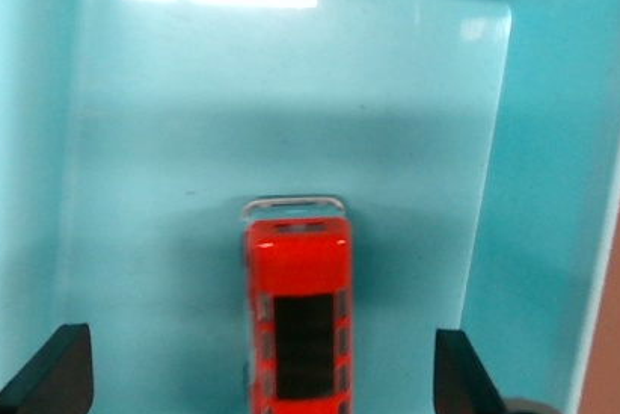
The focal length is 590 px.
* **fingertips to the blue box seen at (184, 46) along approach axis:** 14.3 cm
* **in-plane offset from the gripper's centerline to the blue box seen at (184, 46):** left by 5.0 cm, up by 8.7 cm
